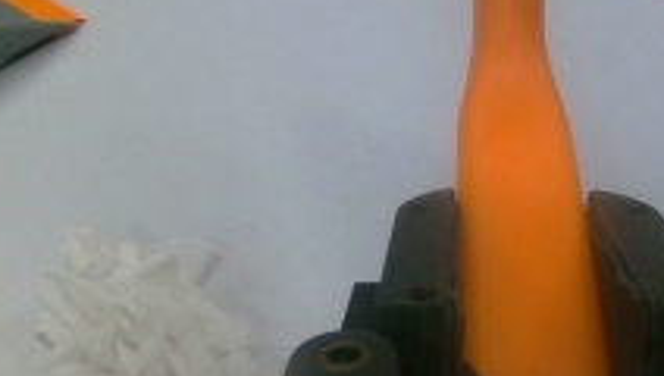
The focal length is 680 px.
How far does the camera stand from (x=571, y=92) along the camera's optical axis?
0.840 ft

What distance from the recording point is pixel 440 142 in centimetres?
25.1

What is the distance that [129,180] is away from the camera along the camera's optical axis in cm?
26.4

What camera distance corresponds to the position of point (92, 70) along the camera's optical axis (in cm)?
30.8

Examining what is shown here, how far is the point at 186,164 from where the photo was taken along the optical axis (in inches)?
10.42

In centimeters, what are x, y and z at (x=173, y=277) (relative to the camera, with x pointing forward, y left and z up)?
(23.2, 4.9, -2.9)

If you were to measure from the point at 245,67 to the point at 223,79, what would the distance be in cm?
1.1

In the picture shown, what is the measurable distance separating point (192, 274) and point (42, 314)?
0.153 feet

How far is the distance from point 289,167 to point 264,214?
2.2 centimetres

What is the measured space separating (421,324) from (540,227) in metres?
0.025

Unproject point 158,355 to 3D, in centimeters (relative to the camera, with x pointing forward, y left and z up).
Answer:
(21.5, 5.0, -5.0)

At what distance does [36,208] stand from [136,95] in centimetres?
6.0

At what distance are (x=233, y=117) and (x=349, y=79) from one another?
0.048 meters

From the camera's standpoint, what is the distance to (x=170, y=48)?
31.1 cm

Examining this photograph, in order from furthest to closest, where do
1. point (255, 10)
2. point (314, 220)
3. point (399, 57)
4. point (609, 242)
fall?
point (255, 10), point (399, 57), point (314, 220), point (609, 242)

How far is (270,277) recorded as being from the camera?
226mm

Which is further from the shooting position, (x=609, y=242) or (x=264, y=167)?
(x=264, y=167)

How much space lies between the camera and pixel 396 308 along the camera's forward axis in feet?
0.250

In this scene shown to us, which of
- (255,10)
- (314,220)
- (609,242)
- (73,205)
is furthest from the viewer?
(255,10)

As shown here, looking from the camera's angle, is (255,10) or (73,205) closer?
(73,205)

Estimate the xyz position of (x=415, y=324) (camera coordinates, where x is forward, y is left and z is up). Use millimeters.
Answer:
(76, -9, -15)

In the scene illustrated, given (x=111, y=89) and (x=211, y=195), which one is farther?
(x=111, y=89)

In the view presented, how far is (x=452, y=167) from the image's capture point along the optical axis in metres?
0.242
